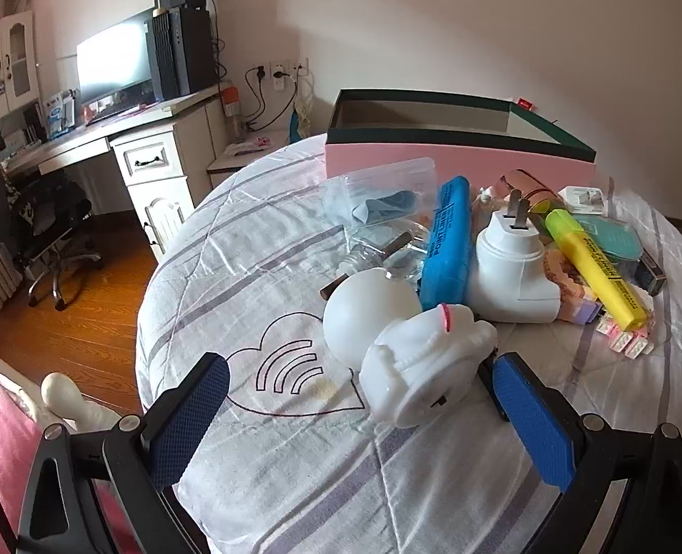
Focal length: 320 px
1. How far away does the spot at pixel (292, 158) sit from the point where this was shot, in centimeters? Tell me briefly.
The spot at pixel (292, 158) sits about 34.9 centimeters away.
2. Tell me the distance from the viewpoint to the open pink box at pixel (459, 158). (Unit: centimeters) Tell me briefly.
It's about 25.5 centimeters away.
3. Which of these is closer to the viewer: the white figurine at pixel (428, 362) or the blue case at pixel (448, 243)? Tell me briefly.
The white figurine.
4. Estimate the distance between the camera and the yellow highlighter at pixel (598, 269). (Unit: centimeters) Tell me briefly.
About 13.7 centimeters from the camera.
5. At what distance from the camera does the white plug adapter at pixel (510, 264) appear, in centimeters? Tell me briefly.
Maybe 14.0 centimeters.
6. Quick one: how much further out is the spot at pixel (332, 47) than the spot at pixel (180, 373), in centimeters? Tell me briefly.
Something like 96.4 centimeters.
